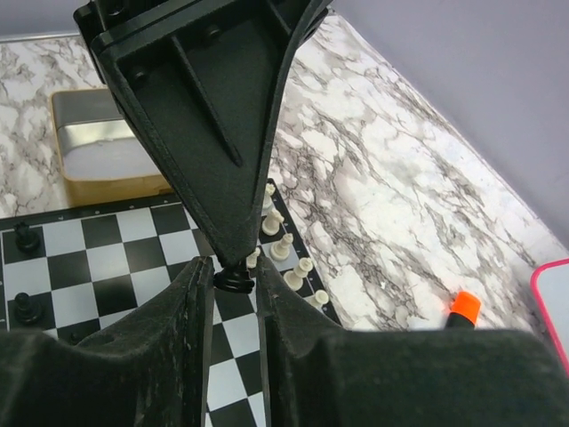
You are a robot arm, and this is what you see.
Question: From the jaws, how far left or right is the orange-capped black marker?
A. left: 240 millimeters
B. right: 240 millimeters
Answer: B

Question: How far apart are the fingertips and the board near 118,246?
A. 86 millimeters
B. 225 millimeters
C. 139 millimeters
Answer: B

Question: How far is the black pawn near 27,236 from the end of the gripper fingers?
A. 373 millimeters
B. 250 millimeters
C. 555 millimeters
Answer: B

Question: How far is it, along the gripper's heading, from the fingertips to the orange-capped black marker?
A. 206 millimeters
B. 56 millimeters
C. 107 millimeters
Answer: C

